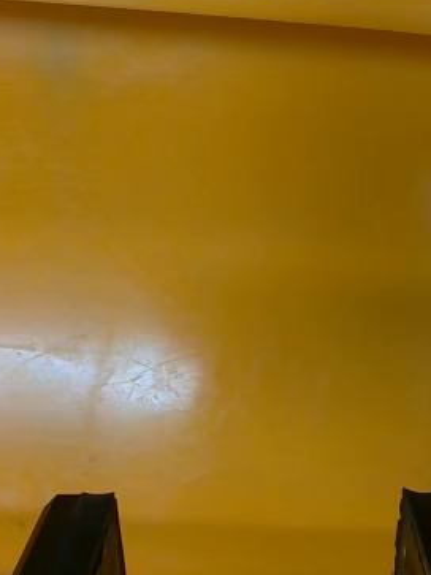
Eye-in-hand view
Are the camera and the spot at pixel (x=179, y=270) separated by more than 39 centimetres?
no
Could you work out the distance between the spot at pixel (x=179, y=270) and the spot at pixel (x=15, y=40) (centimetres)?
9.7
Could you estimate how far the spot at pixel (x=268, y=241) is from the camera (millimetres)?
229
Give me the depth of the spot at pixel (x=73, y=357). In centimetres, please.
25.8
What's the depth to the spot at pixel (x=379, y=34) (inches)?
5.4
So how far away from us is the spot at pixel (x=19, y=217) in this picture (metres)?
0.229
